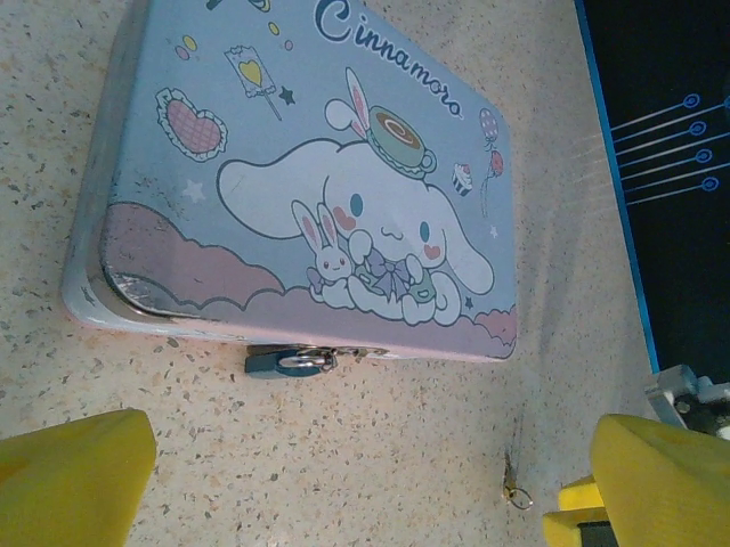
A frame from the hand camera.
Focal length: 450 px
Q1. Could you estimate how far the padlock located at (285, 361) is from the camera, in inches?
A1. 6.8 inches

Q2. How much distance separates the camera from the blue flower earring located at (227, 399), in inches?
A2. not in the image

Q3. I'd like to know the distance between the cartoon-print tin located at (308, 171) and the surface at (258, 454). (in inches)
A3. 4.9 inches

